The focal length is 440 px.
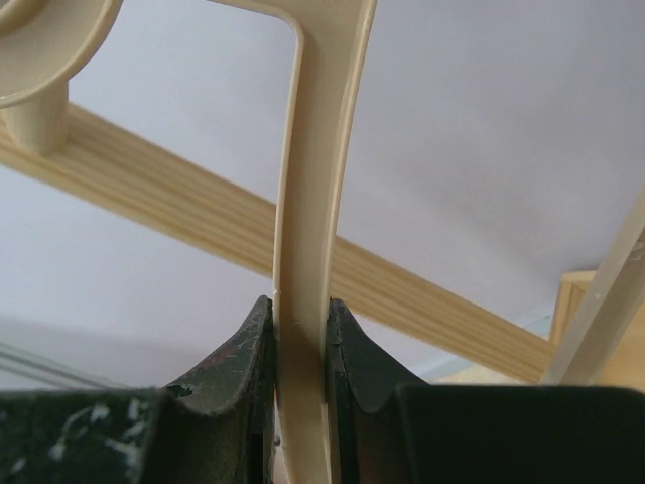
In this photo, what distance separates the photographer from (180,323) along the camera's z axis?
0.669m

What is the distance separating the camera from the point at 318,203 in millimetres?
108

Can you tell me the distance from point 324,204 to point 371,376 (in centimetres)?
4.4

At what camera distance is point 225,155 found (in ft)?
1.453

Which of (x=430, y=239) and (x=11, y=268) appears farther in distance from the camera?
(x=11, y=268)

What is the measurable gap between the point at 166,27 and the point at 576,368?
368 mm

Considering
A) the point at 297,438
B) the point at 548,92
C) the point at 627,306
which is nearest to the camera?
the point at 297,438

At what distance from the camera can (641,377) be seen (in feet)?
1.429

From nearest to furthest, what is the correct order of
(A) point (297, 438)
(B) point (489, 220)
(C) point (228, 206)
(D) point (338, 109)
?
(D) point (338, 109) < (A) point (297, 438) < (C) point (228, 206) < (B) point (489, 220)

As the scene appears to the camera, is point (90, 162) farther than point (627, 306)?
Yes

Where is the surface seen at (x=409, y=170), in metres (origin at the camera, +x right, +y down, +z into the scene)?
(0.089, -0.072, 0.445)

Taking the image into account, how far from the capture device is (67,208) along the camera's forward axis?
50.9 centimetres

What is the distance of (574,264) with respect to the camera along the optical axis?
0.516m

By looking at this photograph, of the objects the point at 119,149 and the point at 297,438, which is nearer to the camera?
the point at 297,438

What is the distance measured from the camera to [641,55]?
34.3 centimetres

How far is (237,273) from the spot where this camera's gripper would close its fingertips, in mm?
442

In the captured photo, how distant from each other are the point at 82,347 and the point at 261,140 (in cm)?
54.6

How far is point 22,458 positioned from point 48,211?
22.61 inches

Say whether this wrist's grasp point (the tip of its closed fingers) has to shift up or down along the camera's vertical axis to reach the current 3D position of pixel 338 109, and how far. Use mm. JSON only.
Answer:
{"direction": "up", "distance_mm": 52}

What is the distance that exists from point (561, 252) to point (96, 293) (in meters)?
0.621

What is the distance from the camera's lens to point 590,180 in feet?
1.417

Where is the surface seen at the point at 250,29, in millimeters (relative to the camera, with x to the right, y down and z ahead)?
(-58, -171, 351)

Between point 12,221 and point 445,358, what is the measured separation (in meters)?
0.617

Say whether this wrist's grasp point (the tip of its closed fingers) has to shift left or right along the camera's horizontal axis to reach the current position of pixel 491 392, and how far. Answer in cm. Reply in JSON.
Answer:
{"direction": "right", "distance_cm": 1.8}

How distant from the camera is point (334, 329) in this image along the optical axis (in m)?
0.112

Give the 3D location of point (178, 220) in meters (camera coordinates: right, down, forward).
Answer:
(-0.088, -0.013, 0.268)

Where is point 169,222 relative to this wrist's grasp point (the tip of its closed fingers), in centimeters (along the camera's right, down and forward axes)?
(-8.8, -3.3, 11.6)
